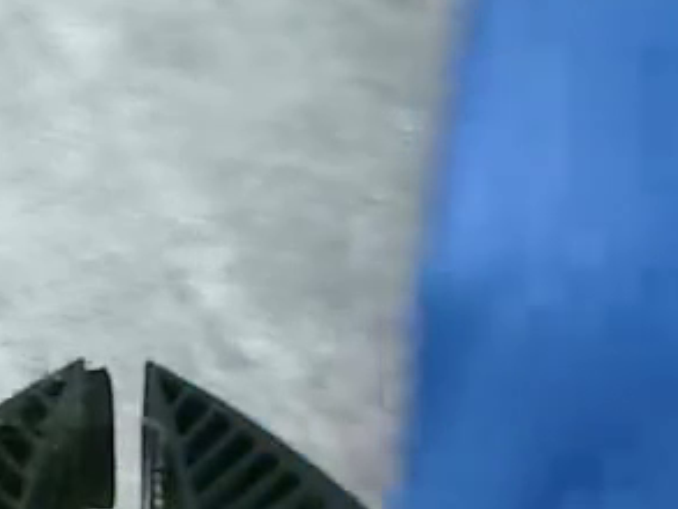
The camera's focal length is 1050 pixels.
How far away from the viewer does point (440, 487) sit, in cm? 17.7 cm
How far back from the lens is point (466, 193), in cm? 16.5 cm
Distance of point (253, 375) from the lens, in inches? 7.9 in
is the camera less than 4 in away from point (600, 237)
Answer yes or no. No
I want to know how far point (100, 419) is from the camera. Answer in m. 0.127 m
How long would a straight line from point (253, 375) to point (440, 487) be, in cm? 4.3 cm
